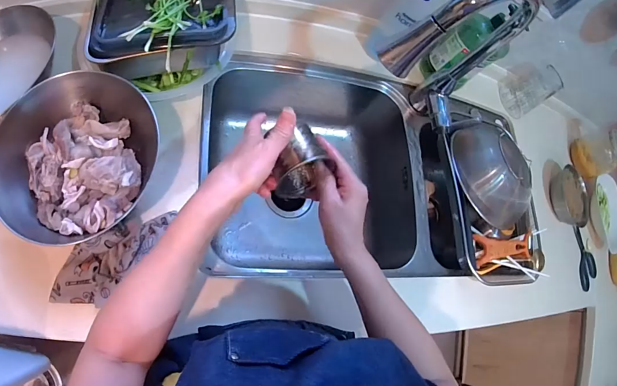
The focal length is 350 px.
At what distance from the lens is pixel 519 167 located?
0.66 m

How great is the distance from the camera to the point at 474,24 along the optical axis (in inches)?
22.48

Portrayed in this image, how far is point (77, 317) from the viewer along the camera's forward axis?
0.39 m

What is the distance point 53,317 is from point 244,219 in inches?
17.11

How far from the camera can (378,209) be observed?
76.9 centimetres

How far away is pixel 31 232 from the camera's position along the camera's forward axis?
0.35 m

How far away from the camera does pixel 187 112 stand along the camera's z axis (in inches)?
20.81

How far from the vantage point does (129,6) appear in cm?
41.1

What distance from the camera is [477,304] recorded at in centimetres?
61.2

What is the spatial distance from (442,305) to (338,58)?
0.49m

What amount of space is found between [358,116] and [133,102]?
0.50 metres

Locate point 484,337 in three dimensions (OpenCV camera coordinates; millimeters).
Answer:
(749, 540, 1234)

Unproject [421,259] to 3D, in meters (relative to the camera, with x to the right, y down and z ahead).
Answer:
(0.212, 0.115, 0.624)

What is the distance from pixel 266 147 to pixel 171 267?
5.64 inches

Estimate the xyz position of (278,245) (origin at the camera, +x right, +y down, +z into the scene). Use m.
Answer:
(-0.063, 0.114, 0.753)

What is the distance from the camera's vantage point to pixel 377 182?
30.92 inches
